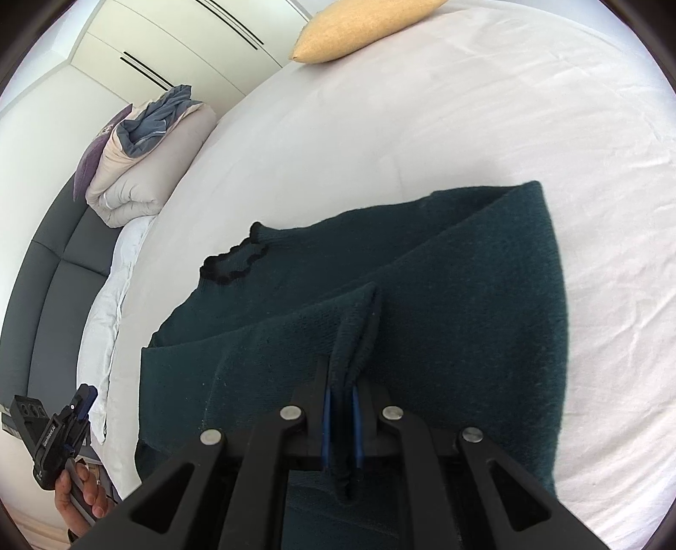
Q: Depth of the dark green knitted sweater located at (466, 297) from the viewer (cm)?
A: About 10.8 centimetres.
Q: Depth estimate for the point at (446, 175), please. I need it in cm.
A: About 17.0 centimetres.
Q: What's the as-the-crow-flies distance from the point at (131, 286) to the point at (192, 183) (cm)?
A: About 44.3 centimetres.
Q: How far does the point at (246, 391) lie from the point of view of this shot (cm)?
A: About 15.1 centimetres.
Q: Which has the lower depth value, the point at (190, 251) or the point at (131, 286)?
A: The point at (190, 251).
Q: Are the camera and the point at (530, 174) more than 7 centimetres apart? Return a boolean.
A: True
